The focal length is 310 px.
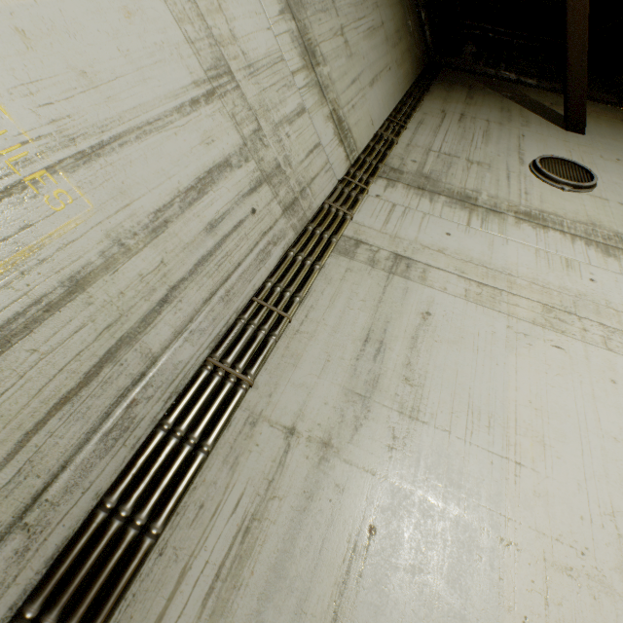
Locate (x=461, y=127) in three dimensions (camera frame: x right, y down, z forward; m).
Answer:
(2.40, -2.95, 4.98)

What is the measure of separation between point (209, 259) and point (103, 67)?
1112 millimetres

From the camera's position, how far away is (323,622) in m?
1.35

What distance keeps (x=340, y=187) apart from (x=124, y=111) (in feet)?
6.98

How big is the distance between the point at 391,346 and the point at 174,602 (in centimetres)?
180

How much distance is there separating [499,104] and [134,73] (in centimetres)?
659

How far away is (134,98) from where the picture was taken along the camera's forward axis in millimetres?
1751

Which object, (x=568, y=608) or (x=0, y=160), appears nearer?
(x=0, y=160)

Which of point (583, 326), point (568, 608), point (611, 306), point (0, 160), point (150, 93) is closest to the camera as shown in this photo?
point (0, 160)

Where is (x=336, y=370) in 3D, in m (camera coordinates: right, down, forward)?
(0.17, 0.40, 2.10)

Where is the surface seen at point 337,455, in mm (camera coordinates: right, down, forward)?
(147, 817, 1773)

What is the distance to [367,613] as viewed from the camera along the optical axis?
1379 mm

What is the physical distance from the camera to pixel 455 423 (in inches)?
76.8

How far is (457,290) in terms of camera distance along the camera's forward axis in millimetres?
2682

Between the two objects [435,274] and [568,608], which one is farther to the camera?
[435,274]

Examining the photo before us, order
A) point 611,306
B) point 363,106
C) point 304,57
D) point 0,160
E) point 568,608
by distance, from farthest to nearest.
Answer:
point 363,106
point 304,57
point 611,306
point 568,608
point 0,160

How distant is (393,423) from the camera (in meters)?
1.91

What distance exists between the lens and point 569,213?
143 inches

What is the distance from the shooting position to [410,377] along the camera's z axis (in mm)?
2123

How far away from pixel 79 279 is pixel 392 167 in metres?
3.64

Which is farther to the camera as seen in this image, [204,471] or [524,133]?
[524,133]

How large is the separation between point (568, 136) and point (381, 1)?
375cm

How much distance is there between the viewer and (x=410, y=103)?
5.21 m
